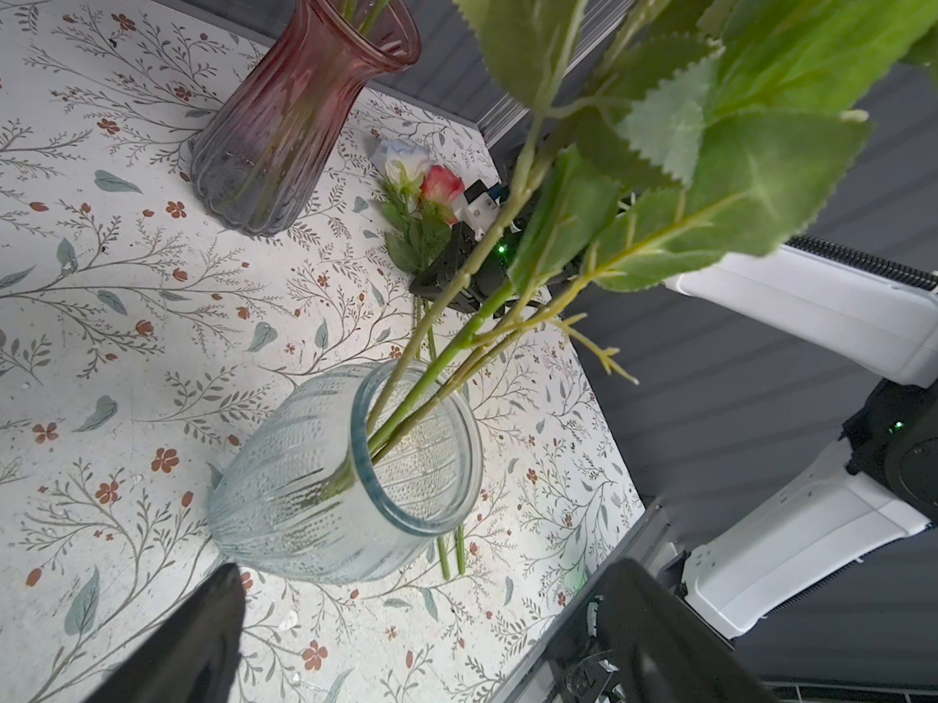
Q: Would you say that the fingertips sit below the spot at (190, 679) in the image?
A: no
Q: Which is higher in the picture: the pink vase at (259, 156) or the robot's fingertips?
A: the pink vase at (259, 156)
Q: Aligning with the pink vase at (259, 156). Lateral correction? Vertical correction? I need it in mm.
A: 128 millimetres left and 44 millimetres up
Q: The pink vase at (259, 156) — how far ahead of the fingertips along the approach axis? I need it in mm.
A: about 316 millimetres
